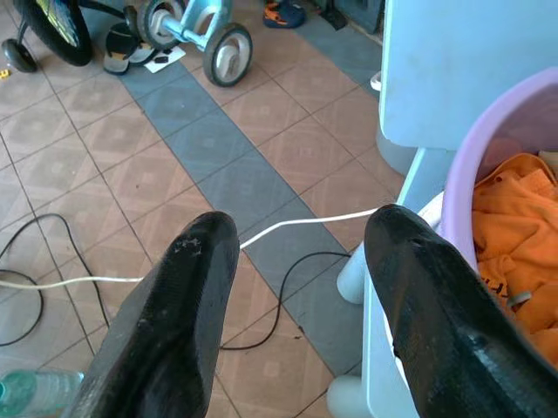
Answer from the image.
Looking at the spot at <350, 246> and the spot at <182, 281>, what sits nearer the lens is the spot at <182, 281>.
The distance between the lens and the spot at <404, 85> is three hundred fifteen millimetres.
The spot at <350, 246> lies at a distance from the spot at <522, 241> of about six hundred seventeen millimetres.
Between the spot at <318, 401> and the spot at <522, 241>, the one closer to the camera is the spot at <522, 241>.
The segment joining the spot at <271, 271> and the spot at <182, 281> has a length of seven hundred eighty-seven millimetres.
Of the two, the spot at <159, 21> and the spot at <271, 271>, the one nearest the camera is the spot at <271, 271>.
